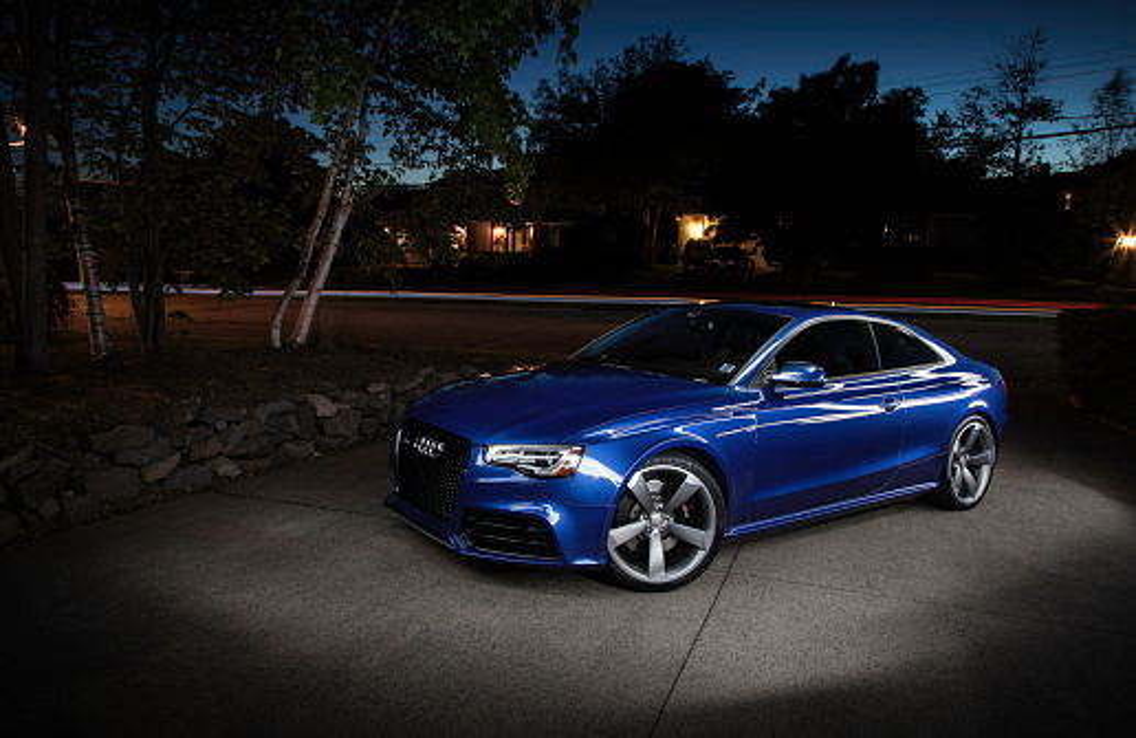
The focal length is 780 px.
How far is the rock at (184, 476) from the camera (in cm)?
593.8
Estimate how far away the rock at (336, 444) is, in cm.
718.6
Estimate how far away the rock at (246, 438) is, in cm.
639.8
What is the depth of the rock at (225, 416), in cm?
624.6
